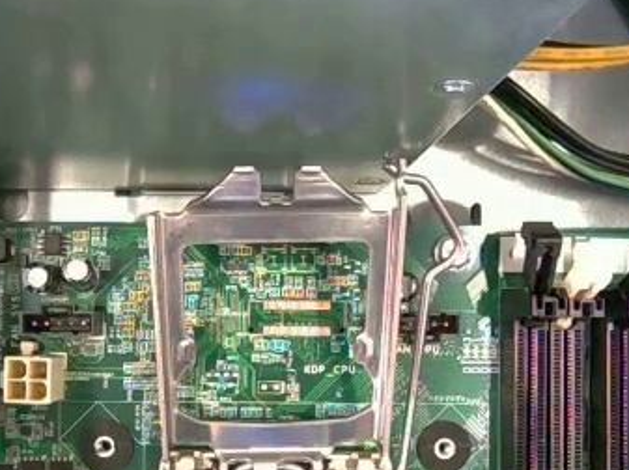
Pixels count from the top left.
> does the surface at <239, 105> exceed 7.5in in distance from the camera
no
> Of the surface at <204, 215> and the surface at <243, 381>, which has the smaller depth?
the surface at <204, 215>
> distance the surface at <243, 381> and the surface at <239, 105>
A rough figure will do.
3in
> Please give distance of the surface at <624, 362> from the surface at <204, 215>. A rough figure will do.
4in
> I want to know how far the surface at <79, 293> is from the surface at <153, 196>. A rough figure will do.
1in
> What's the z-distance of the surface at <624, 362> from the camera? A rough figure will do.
6in
